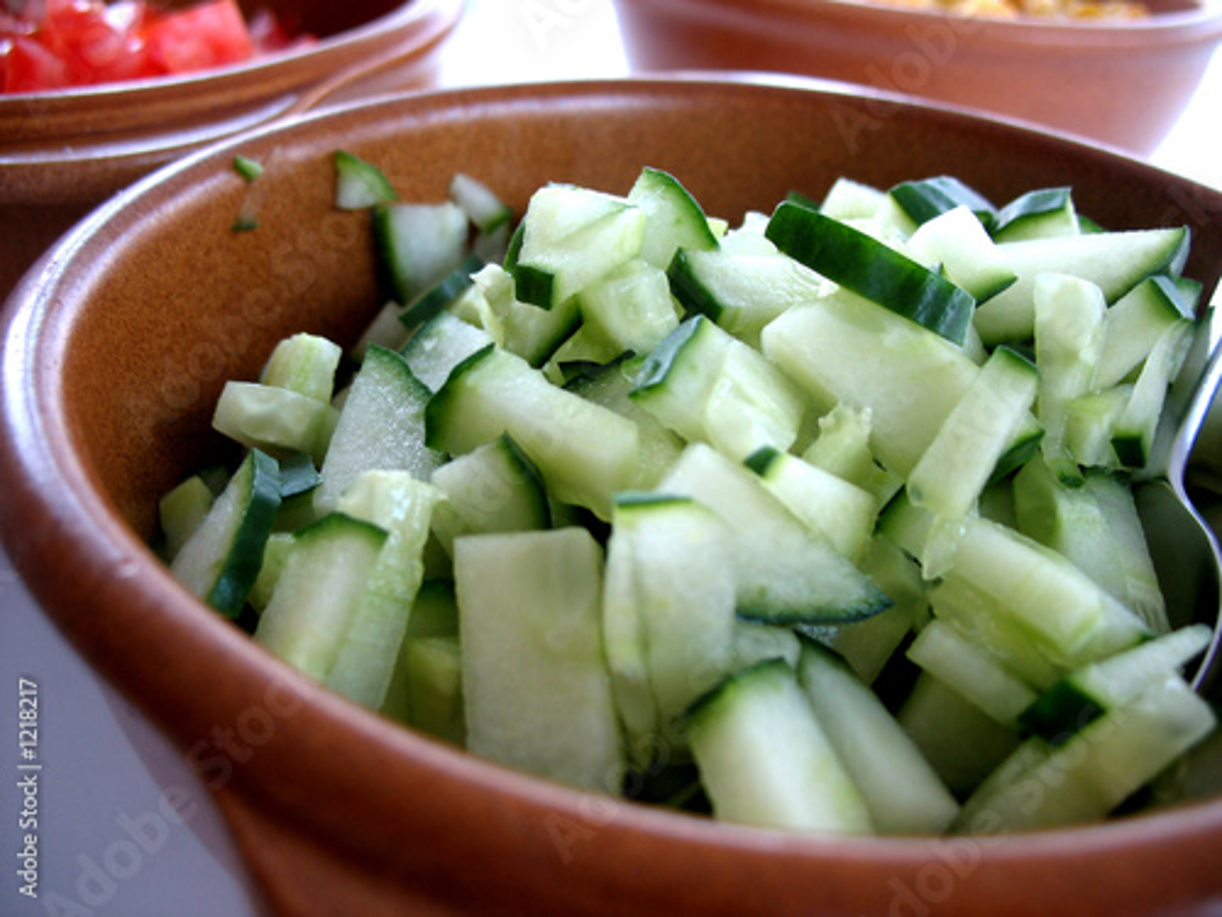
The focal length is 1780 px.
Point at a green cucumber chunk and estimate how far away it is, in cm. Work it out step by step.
Pixel: (873, 270)
Edge pixels: (773, 216), (969, 324)
Apparent size = sqrt((969 - 773)^2 + (324 - 216)^2) = 224 px
True size ≈ 2.9 cm
Distance = focal length * true size / apparent size = 1780 * 2.9 / 224 = 23.0 cm
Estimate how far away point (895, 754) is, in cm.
20.1
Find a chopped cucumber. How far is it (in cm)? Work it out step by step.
Pixel: (739, 502)
Edge pixels: (167, 495), (1193, 561)
Apparent size = sqrt((1193 - 167)^2 + (561 - 495)^2) = 1028 px
True size ≈ 12.7 cm
Distance = focal length * true size / apparent size = 1780 * 12.7 / 1028 = 22.0 cm
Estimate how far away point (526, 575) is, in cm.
20.6
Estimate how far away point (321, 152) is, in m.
0.283
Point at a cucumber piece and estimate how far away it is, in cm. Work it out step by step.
Pixel: (665, 612)
Edge pixels: (648, 761), (673, 497)
Apparent size = sqrt((673 - 648)^2 + (761 - 497)^2) = 265 px
True size ≈ 3.0 cm
Distance = focal length * true size / apparent size = 1780 * 3.0 / 265 = 20.2 cm
